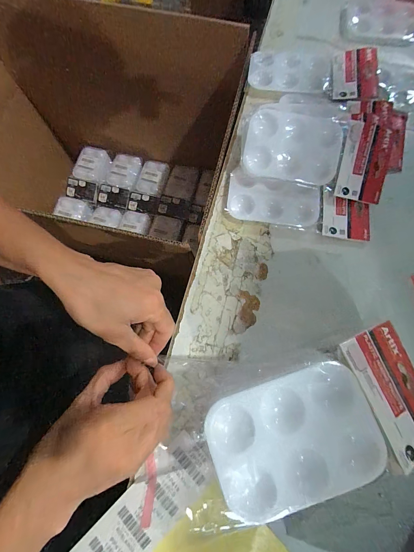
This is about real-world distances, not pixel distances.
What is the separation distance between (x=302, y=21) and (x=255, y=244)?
1.340 feet

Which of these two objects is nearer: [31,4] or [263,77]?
[263,77]

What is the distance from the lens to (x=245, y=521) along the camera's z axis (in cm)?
17.6

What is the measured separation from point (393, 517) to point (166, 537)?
24.0cm

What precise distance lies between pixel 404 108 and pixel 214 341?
0.450 m

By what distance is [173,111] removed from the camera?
2.162ft

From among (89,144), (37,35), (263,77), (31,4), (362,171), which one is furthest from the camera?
(89,144)

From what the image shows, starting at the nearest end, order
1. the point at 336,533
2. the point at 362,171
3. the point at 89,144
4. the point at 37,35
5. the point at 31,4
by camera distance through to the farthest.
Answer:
the point at 336,533
the point at 362,171
the point at 31,4
the point at 37,35
the point at 89,144

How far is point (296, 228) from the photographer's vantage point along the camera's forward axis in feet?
1.106

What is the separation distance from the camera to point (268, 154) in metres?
0.331

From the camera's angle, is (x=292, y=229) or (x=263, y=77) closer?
(x=292, y=229)

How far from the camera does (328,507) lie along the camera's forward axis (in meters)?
0.269

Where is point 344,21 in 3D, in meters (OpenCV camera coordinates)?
(0.229, -0.425, 0.416)

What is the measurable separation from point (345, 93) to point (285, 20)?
0.594 feet

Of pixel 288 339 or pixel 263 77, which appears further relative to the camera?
pixel 263 77

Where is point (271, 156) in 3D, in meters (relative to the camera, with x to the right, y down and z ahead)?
(0.086, -0.159, 0.330)

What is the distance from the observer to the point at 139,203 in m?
0.804

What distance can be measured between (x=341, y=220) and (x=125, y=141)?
722 mm

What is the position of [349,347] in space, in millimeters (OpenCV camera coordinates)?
(119, 60, 208)

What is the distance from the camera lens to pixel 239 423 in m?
0.190

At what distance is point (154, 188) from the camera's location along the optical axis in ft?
2.645

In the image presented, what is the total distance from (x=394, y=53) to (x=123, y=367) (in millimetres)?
601

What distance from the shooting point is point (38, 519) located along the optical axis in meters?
0.181
